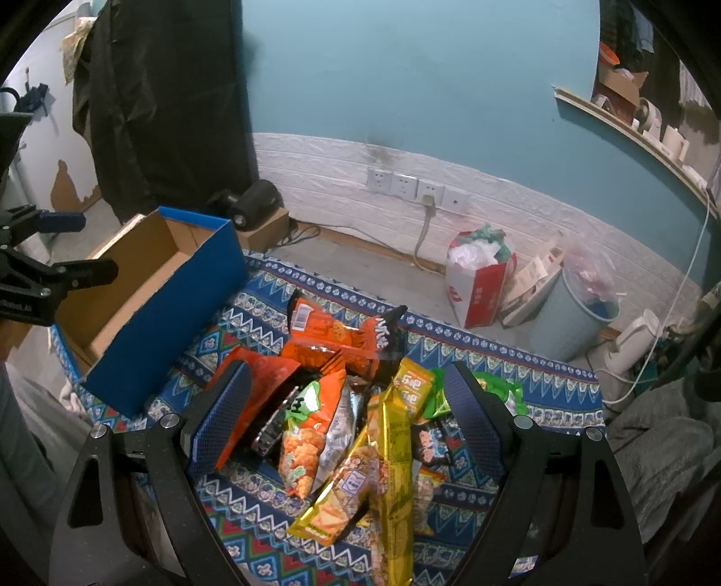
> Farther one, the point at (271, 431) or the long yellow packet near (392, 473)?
point at (271, 431)
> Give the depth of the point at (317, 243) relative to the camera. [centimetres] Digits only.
110.7
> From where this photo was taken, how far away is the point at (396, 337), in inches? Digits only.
12.3
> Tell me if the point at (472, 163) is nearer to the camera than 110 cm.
yes
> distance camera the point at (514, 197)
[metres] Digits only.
0.681
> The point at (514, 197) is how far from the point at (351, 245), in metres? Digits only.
0.637
